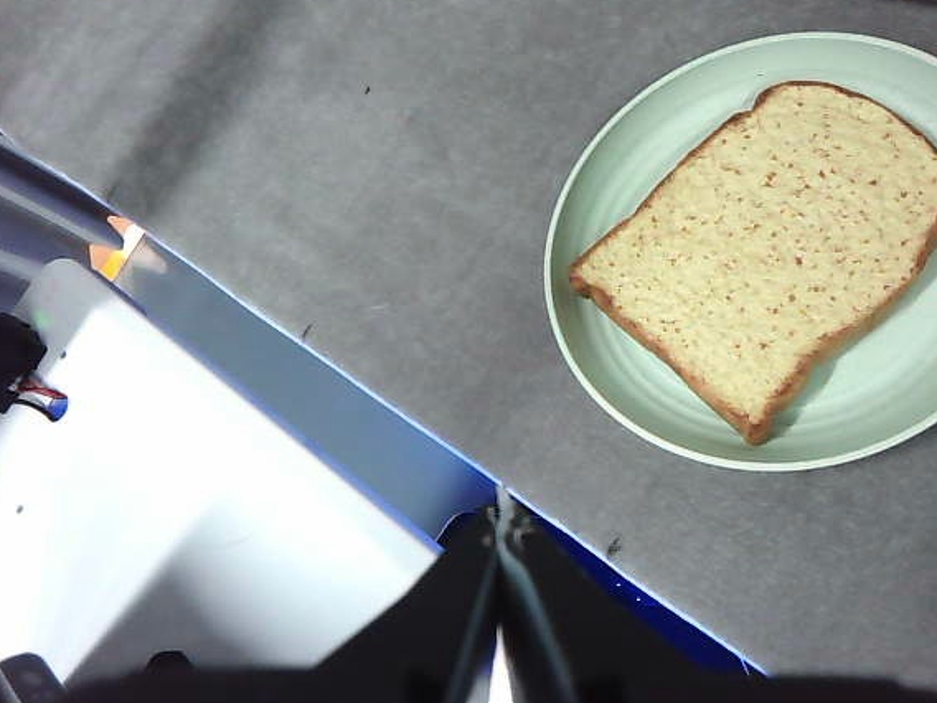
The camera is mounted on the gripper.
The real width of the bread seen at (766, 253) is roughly 14.2 cm.
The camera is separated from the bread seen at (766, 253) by 31.9 cm.
